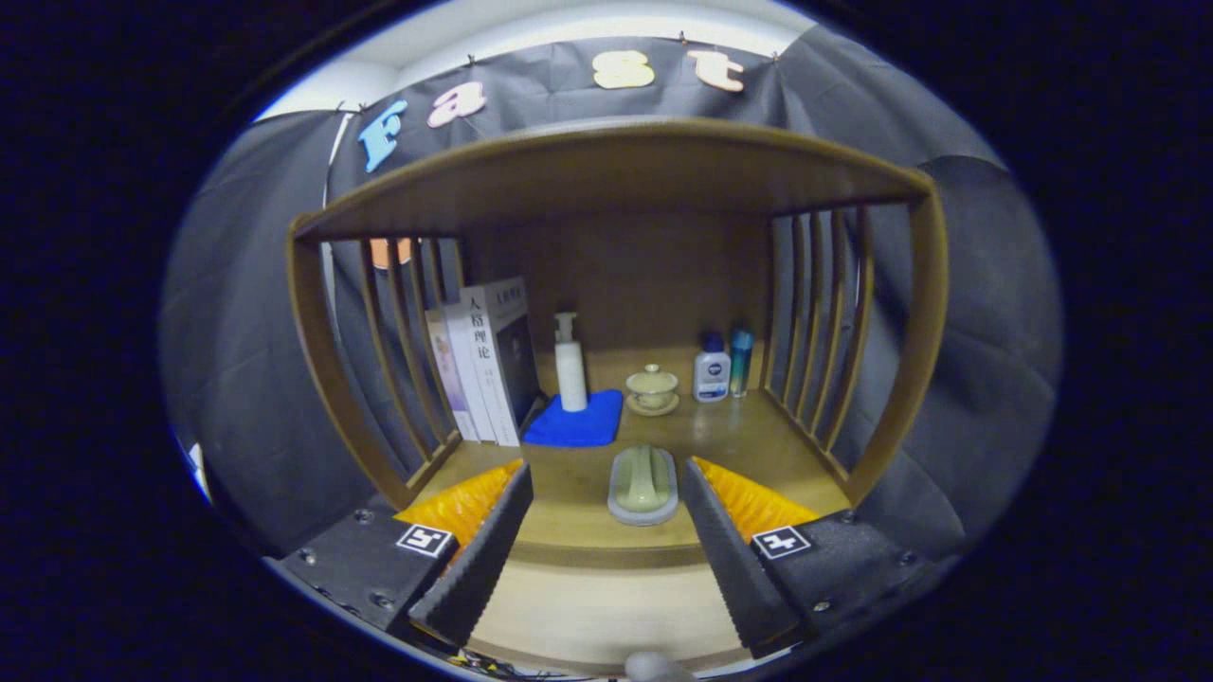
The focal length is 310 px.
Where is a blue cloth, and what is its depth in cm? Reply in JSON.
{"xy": [562, 429], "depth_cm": 42.8}
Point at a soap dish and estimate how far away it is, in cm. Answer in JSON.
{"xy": [629, 517], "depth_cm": 25.9}
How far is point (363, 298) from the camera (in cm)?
72.1
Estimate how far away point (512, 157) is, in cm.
16.3
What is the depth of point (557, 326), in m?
0.505
